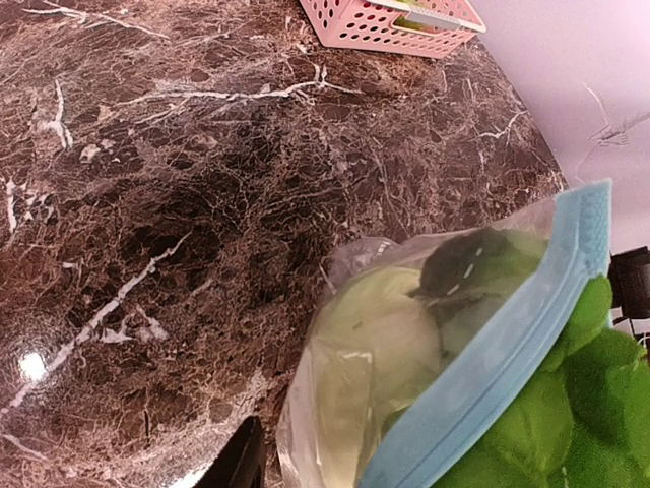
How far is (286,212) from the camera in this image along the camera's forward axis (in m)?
0.259

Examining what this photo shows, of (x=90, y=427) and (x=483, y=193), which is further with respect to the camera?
(x=483, y=193)

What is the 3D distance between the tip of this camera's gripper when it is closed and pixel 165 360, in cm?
14.6

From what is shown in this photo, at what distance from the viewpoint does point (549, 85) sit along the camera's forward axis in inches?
19.16

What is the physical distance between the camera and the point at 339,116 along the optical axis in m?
0.305

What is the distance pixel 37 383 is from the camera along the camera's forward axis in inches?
6.24

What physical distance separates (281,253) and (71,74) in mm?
232

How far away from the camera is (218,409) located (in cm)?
20.3

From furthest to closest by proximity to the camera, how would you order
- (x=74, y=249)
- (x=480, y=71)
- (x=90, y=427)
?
(x=480, y=71), (x=74, y=249), (x=90, y=427)

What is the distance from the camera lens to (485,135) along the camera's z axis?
1.314 feet

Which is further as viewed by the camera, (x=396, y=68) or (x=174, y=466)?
(x=396, y=68)

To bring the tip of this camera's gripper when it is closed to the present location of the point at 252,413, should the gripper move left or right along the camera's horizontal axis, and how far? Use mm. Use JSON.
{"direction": "left", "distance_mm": 45}

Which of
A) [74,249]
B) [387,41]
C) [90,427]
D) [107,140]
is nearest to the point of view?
[90,427]

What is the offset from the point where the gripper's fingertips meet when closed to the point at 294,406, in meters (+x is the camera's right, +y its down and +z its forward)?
(-0.018, 0.056, 0.129)

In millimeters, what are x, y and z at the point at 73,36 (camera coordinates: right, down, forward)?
(-217, -187, 219)

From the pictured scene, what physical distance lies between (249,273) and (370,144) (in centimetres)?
16.5

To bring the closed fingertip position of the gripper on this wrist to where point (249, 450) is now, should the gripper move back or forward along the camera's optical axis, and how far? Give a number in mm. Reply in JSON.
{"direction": "back", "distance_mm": 19}

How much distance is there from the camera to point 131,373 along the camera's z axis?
0.187m

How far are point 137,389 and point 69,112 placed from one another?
208mm

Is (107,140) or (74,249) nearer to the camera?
(74,249)

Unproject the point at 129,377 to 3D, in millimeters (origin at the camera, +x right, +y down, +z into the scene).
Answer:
(-117, 83, 186)

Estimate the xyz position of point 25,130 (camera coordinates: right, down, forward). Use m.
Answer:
(-0.220, -0.086, 0.189)

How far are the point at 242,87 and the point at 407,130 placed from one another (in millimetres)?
171

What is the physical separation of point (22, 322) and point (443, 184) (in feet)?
1.243

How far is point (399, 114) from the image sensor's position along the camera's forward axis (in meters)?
0.340

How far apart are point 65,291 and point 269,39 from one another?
0.284 m

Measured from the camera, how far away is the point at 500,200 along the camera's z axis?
0.374 m
